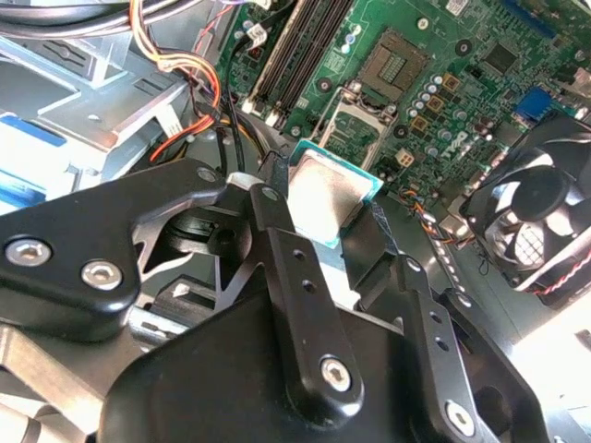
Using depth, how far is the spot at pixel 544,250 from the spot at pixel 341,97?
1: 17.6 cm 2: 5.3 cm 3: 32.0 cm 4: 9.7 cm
1: 17.6 cm
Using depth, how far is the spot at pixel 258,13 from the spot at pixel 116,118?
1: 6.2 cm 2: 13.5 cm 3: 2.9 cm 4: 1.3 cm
2: 13.5 cm
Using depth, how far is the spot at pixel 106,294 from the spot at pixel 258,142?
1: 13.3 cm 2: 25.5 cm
2: 25.5 cm
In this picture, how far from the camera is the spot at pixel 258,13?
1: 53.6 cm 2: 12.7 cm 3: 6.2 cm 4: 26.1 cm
4: 26.1 cm
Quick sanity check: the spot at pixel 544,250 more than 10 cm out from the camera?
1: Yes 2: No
1: Yes
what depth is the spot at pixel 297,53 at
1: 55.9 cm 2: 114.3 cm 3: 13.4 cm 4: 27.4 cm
4: 27.4 cm
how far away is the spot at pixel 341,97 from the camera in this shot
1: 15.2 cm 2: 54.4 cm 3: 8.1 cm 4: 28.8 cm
4: 28.8 cm
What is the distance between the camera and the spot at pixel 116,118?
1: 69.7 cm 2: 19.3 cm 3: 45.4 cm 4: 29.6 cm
2: 19.3 cm
